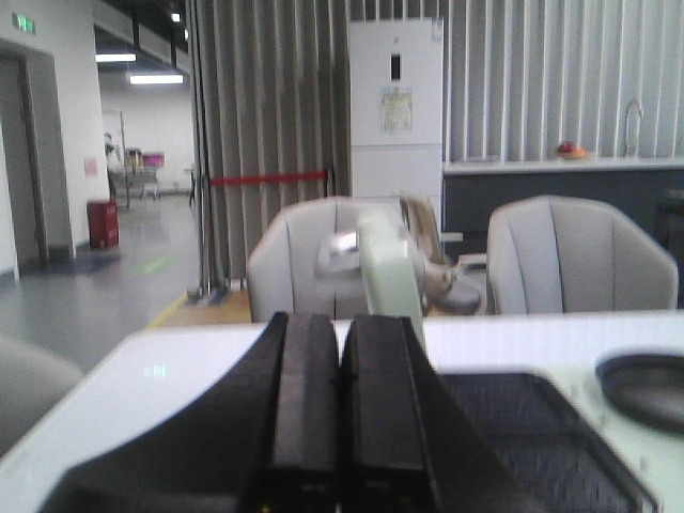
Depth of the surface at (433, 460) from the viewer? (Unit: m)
0.073 meters

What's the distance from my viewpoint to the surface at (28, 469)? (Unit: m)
0.524 meters

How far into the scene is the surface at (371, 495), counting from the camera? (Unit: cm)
7.2 centimeters

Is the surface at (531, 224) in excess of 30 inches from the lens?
yes

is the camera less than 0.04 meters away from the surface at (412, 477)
no

